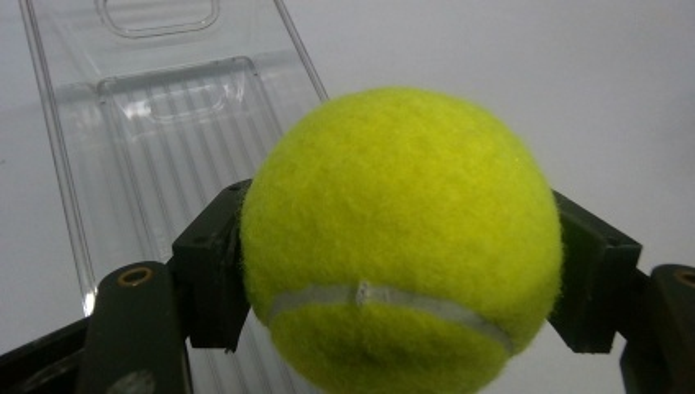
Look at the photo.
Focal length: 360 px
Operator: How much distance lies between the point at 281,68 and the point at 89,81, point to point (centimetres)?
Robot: ~11.8 cm
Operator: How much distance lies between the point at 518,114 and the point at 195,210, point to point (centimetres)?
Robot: ~24.8 cm
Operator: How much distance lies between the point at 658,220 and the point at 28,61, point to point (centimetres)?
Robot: ~45.0 cm
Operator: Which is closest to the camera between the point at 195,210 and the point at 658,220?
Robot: the point at 195,210
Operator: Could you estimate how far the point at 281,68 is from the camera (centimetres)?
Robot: ~24.8 cm
